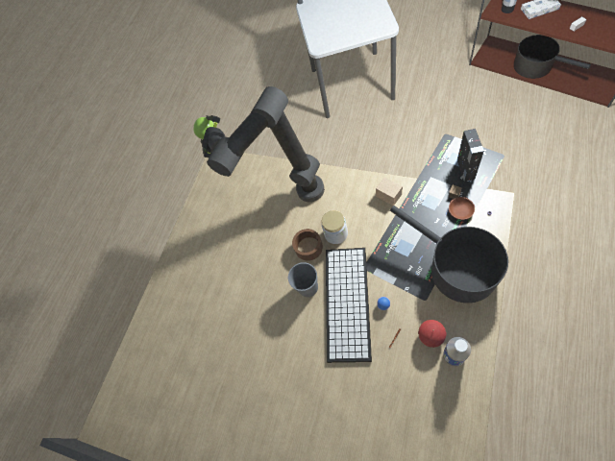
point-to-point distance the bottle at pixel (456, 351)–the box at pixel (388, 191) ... 0.55 meters
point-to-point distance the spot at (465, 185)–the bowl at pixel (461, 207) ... 0.09 meters
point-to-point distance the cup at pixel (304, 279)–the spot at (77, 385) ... 1.36 meters
